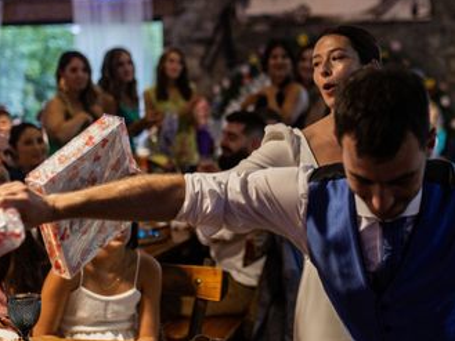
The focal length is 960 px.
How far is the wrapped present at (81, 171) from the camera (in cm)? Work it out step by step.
Edge pixels: (115, 115), (63, 278)
Actual size ≈ 31.4 cm
Size in the image = √((115 − 63)² + (278 − 115)²) = 171 px
Depth = focal length × actual size ÷ size in the image = 960 × 31.4 ÷ 171 = 176.3 cm
